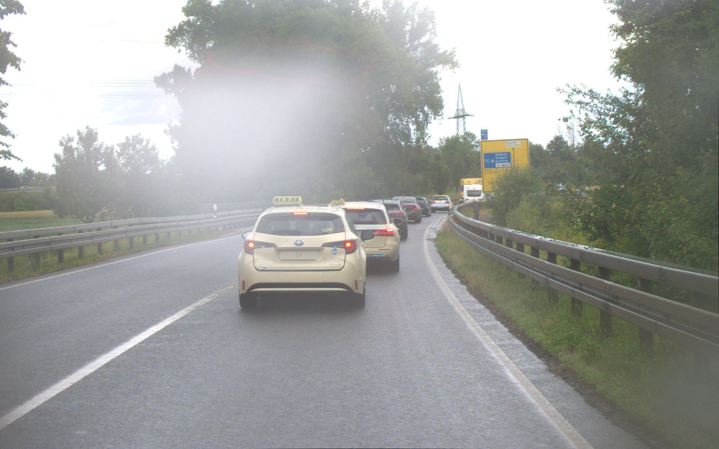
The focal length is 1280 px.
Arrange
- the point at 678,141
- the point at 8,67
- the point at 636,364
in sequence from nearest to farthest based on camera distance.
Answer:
the point at 636,364 < the point at 678,141 < the point at 8,67

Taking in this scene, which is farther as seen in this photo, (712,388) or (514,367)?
(514,367)

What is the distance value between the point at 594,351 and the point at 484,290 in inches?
381

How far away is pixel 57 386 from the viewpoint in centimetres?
1060

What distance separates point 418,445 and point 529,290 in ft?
37.7

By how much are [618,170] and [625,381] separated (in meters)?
14.8

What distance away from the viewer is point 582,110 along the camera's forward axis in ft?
81.9

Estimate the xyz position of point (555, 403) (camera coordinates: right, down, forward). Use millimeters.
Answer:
(1507, 1387, 9745)

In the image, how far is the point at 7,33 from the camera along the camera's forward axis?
28.2 meters

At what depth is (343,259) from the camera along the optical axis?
17032mm

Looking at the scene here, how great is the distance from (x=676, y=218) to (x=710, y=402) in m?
9.38

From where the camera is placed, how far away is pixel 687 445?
7.64 m

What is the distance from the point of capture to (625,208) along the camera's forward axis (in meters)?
24.5

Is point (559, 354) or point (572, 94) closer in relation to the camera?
point (559, 354)

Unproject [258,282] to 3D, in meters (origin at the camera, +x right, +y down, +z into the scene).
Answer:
(-1.31, 0.83, 17.07)

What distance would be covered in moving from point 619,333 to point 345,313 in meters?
4.60

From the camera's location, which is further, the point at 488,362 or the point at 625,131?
the point at 625,131

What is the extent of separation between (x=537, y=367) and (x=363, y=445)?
163 inches

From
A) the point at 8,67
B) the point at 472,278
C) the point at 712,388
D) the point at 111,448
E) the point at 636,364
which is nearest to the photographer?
the point at 111,448

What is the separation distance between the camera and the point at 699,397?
29.6ft

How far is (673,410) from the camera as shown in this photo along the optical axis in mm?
8828

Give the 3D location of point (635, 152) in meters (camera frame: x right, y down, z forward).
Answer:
(5.08, -1.23, 23.41)

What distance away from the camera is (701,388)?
8.97m
